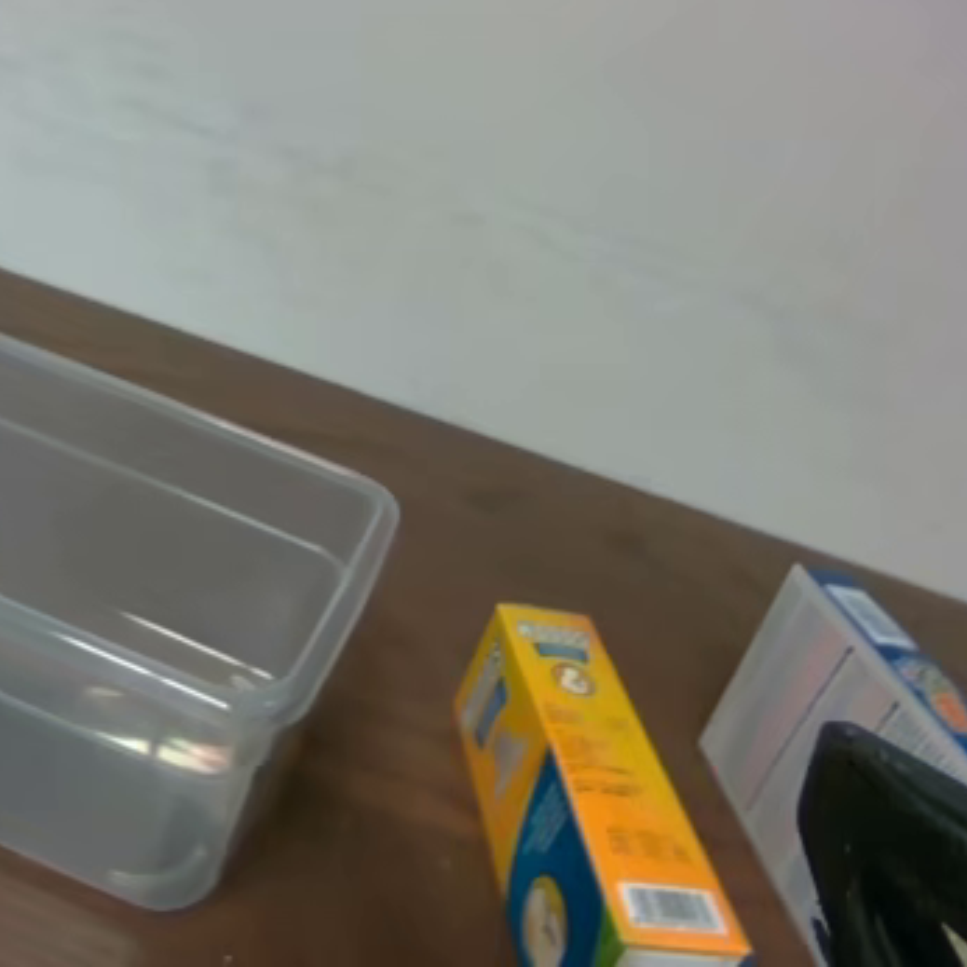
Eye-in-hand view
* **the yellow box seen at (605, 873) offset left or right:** 0.07 metres to the right.
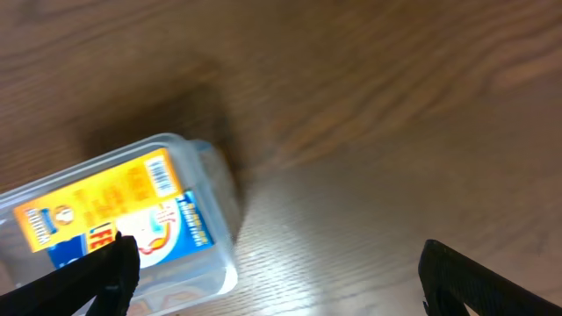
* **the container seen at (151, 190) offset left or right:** 0.10 metres to the left.
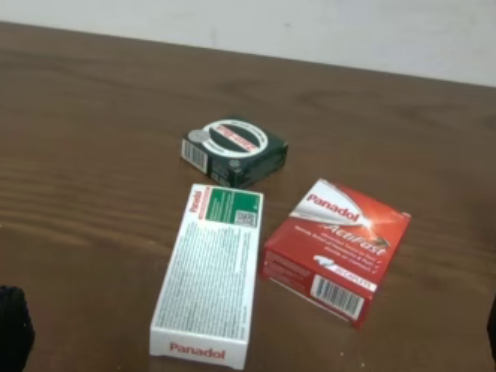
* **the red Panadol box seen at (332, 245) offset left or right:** 0.05 metres to the right.
